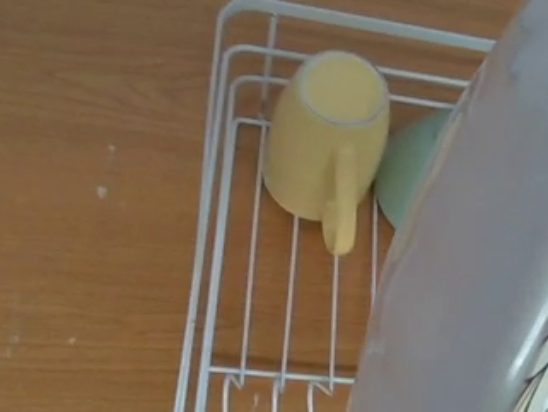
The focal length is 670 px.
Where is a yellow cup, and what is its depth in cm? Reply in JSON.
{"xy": [330, 120], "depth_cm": 39.5}
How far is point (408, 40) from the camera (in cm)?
55.4
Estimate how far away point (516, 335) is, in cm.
6.5
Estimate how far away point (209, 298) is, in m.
0.469
